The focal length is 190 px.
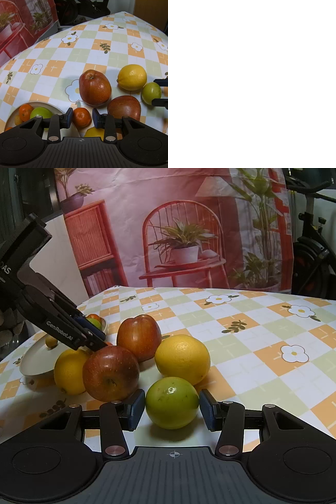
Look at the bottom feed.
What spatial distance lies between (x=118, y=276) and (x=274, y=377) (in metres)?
0.86

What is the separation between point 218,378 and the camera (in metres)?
0.21

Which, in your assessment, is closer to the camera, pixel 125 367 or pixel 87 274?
pixel 125 367

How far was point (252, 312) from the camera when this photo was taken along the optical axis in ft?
1.09

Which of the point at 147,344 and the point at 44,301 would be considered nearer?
the point at 44,301

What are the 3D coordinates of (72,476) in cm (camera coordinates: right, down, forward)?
(-2.8, 4.0, 4.0)

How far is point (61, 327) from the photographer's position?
0.558 ft

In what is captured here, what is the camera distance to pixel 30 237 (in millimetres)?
126

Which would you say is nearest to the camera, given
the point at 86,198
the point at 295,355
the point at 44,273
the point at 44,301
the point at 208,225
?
the point at 44,301

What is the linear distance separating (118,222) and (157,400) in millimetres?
886

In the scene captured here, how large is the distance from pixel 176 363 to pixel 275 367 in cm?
12.1

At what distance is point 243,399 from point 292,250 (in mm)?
1217

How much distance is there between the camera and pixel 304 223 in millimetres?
836

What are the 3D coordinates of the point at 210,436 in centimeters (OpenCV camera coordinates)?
(3.7, 8.7, 14.9)

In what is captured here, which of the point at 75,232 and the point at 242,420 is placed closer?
the point at 242,420

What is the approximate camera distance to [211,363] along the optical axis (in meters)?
0.24

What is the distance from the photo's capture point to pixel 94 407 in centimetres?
20.7

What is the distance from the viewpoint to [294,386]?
0.17 meters

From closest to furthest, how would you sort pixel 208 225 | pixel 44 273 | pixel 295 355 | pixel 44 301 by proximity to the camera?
pixel 44 301 → pixel 295 355 → pixel 208 225 → pixel 44 273

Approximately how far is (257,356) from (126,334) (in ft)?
0.56

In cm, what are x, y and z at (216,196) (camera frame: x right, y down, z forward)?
(23.9, -71.7, 76.9)

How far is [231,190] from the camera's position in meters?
0.76

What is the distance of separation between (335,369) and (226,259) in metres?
0.91
